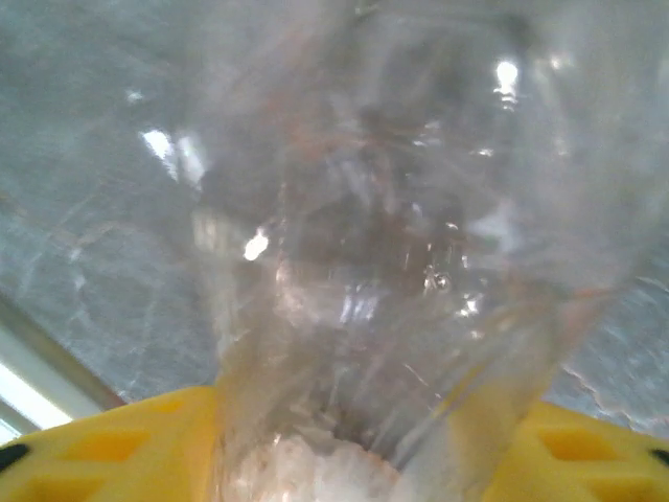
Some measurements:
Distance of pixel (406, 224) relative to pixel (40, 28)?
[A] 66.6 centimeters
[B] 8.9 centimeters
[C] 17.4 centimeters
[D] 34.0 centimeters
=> [B] 8.9 centimeters
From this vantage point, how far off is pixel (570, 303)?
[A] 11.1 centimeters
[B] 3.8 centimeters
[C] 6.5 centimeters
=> [A] 11.1 centimeters
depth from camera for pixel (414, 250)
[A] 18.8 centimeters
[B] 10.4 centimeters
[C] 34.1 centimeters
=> [B] 10.4 centimeters
